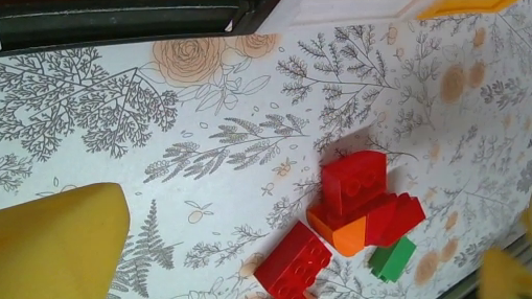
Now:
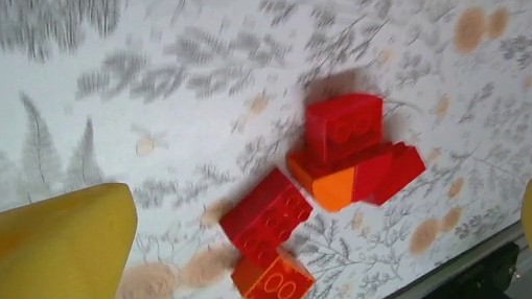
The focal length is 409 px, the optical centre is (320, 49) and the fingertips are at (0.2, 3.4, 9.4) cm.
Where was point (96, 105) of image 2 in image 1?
[159, 185]
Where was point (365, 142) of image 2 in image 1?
[372, 193]
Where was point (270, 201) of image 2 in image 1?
[297, 252]
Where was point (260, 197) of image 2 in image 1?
[288, 248]
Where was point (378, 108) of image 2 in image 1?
[383, 163]
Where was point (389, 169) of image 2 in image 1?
[393, 216]
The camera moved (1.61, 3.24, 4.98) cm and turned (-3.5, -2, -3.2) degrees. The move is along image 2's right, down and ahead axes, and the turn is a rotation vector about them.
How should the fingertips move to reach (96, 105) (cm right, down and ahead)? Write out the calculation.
In image 1: (159, 185)
Lens distortion: small
With the camera's turn undone = (159, 185) rotated by (3.5, 2, 3.2) degrees = (171, 148)
Parallax in x = 171 - 96 = 75 px
Pixels from centre = 171 - 320 = -149 px
Depth = (focal length · move right - pixels from centre · move ahead) / parallax = (409 · 1.61 - (-149) · 4.98) / 75 = (658.49 - (-742.02)) / 75 = 1400.51 / 75 = 18.7 cm
Right of the camera = (x - centre x) · depth / focal length = (96 - 320) · 18.7 / 409 = -10.2 cm
Down from the camera = (y - centre y) · depth / focal length = (105 - 49) · 18.7 / 409 = 2.6 cm
Offset = (right, down, depth) - fingertips = (-10.2, 2.6, 18.7) - (0.2, 3.4, 9.4) = (-10.4, -0.8, 9.3) cm
Is that point where the fingertips would close? no
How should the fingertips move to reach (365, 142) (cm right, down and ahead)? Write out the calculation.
In image 1: (372, 193)
Lens distortion: small
With the camera's turn undone = (372, 193) rotated by (3.5, 2, 3.2) degrees = (378, 169)
Parallax in y = 169 - 142 = 27 px
Pixels from centre = 169 - 49 = 120 px
Depth = (focal length · move down - pixels from centre · move ahead) / parallax = (409 · 3.24 - 120 · 4.98) / 27 = (1325.16 - 597.6) / 27 = 727.56 / 27 = 26.9 cm
Right of the camera = (x - centre x) · depth / focal length = (365 - 320) · 26.9 / 409 = 3.0 cm
Down from the camera = (y - centre y) · depth / focal length = (142 - 49) · 26.9 / 409 = 6.1 cm
Offset = (right, down, depth) - fingertips = (3.0, 6.1, 26.9) - (0.2, 3.4, 9.4) = (2.8, 2.7, 17.5) cm
Is that point where the fingertips would close? no
